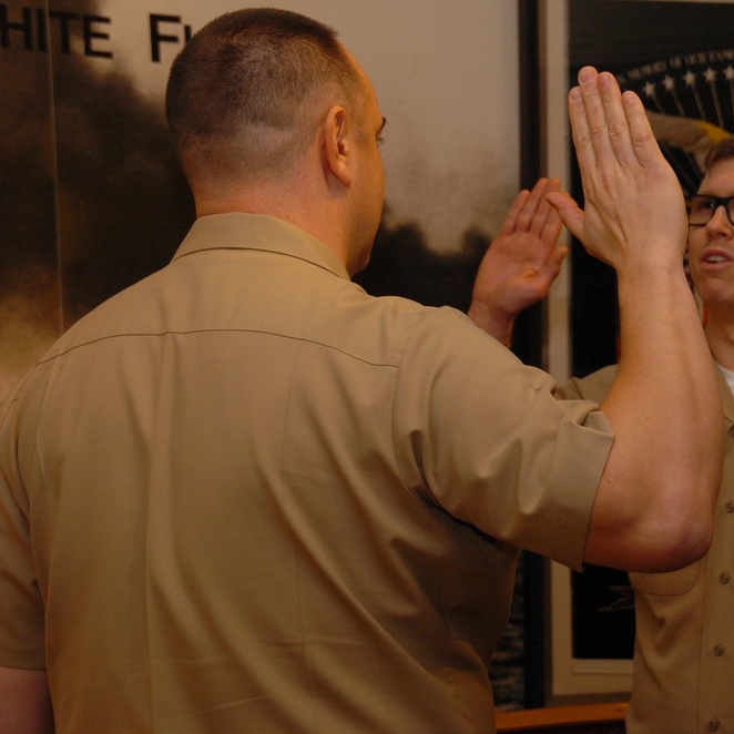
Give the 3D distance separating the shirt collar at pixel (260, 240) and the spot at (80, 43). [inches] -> approximately 28.9 in
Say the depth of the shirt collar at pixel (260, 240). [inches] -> approximately 45.8 in
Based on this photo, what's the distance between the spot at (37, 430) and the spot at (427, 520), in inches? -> approximately 13.1 in
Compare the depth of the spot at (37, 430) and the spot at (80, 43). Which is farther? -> the spot at (80, 43)
